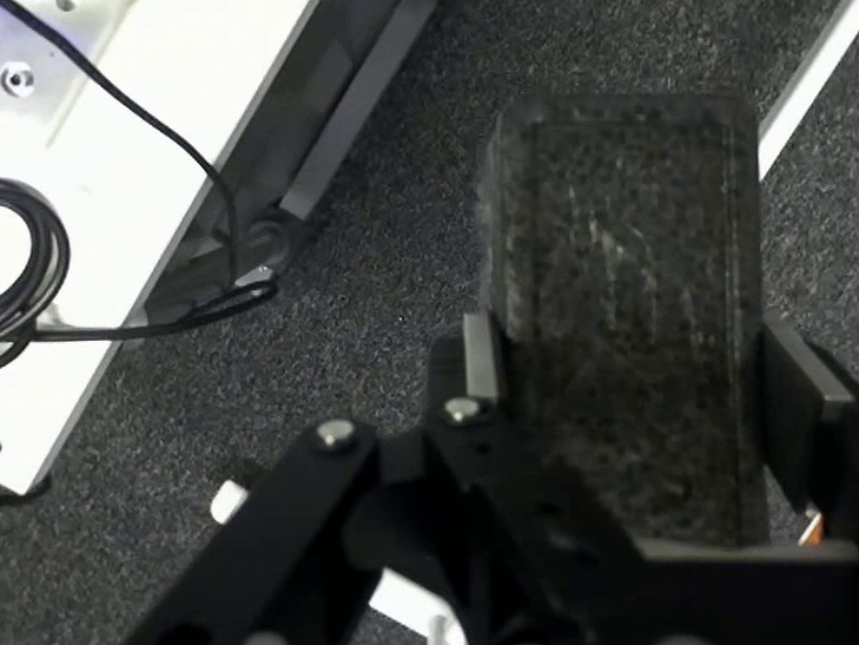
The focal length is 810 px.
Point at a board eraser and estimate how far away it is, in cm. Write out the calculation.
Location: (621, 313)
Edge pixels: (496, 323), (760, 318)
Size in the image = √((760 - 496)² + (323 - 318)²) = 264 px
True size ≈ 5.1 cm
Distance = focal length × true size / size in the image = 810 × 5.1 / 264 = 15.6 cm
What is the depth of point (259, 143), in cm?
109.7
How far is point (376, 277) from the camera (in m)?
1.203
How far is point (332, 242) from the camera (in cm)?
119.4
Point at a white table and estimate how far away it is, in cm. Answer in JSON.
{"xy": [193, 43], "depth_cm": 42.6}
